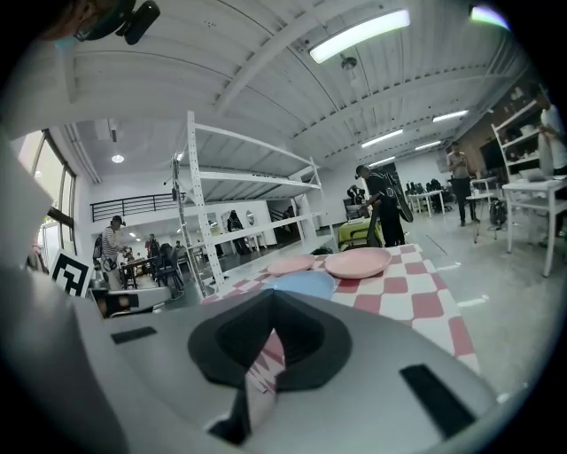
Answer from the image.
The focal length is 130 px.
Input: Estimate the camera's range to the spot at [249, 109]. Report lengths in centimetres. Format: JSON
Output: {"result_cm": 170.5}
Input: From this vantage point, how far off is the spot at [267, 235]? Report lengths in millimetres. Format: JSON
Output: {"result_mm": 4590}
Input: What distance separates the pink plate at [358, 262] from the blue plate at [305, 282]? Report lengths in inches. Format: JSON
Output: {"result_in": 9.6}
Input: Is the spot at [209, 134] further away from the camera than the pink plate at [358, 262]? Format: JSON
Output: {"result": true}
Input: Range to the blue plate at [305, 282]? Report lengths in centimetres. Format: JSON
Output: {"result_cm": 45.5}
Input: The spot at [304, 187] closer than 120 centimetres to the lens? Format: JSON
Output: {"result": false}
